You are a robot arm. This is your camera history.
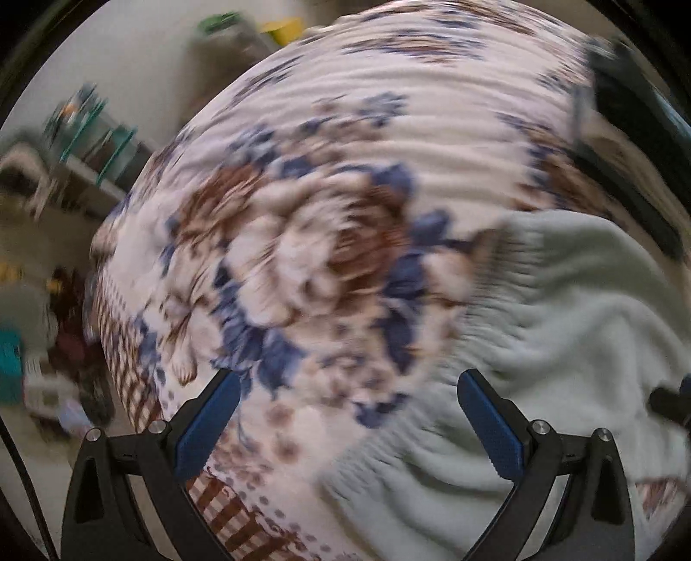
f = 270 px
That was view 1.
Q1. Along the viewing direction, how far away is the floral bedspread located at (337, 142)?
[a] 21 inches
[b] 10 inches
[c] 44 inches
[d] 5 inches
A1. b

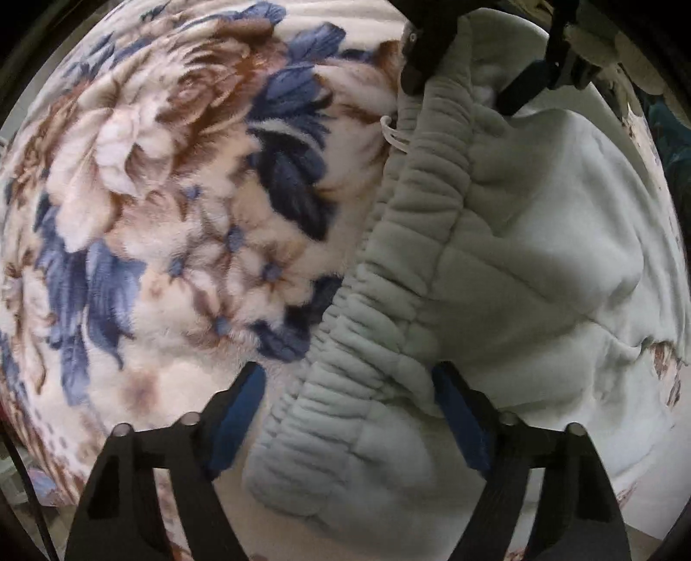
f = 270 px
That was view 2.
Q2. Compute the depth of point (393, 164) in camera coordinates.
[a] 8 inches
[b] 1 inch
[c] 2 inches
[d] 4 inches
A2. d

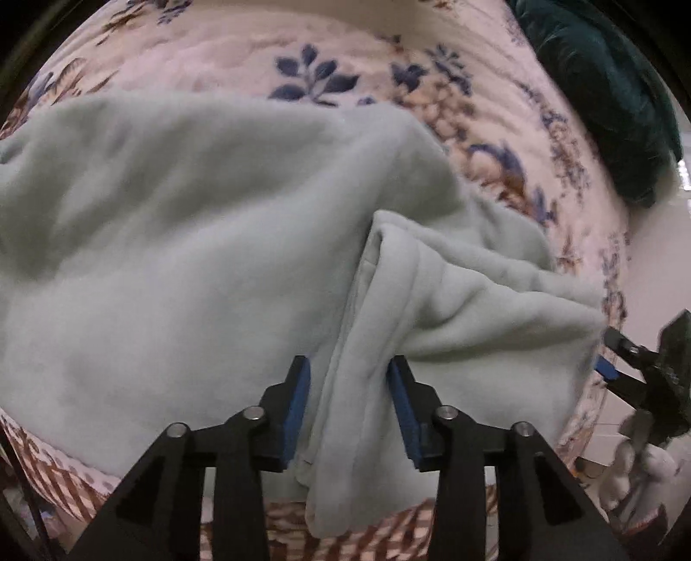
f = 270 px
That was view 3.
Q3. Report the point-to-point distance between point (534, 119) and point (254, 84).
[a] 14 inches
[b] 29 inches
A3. a

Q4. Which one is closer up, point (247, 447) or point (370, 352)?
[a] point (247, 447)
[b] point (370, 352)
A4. a

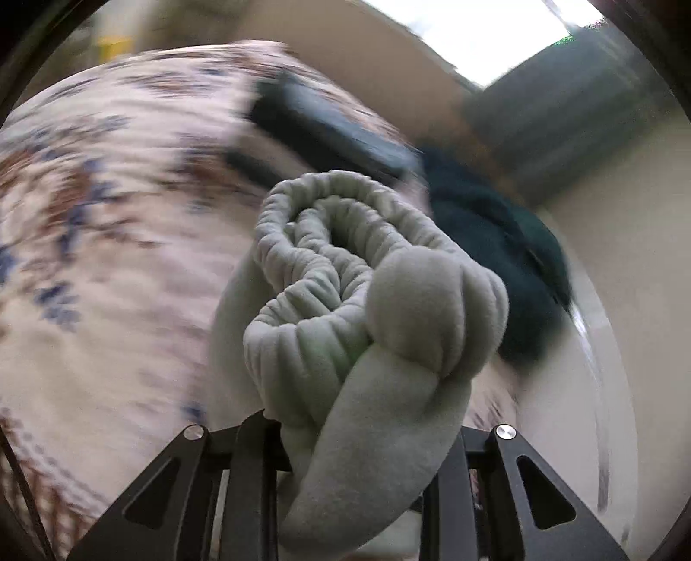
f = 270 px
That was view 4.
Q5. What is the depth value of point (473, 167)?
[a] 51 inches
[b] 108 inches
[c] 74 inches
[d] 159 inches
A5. a

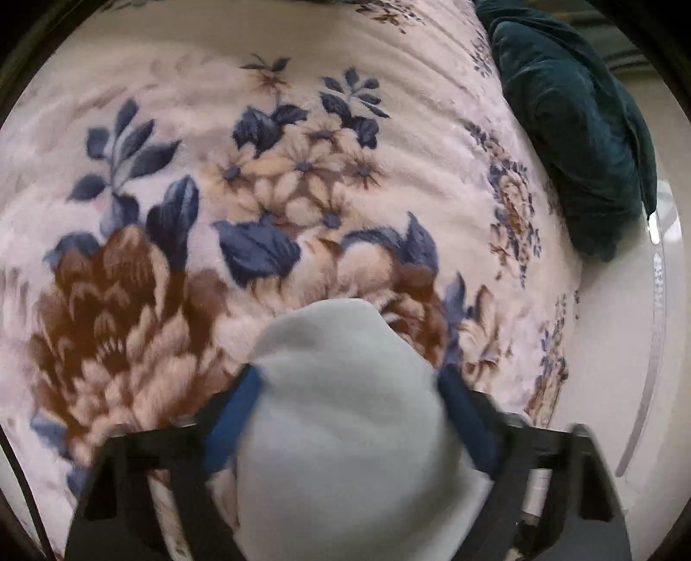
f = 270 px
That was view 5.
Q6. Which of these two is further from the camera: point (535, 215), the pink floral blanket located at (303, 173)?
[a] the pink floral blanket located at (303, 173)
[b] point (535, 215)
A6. b

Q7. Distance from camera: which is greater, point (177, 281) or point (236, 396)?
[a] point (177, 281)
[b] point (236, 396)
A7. a

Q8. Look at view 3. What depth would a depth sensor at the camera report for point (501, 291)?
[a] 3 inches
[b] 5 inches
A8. b

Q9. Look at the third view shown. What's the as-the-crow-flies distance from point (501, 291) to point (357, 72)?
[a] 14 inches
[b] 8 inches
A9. b

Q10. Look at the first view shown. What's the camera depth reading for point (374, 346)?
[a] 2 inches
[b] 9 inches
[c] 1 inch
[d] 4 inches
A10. b

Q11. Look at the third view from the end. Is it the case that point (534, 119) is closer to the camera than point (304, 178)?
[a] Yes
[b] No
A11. b

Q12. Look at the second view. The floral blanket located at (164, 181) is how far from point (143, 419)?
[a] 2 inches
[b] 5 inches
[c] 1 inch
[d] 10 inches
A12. b

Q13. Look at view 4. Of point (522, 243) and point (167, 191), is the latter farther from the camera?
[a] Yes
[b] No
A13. b

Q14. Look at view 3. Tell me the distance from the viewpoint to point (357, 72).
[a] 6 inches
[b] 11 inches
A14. a

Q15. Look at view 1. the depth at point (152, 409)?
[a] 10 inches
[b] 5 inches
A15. a

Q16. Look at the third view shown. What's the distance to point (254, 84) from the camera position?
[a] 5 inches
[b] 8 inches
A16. a

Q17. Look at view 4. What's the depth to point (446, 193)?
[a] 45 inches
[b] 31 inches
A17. b

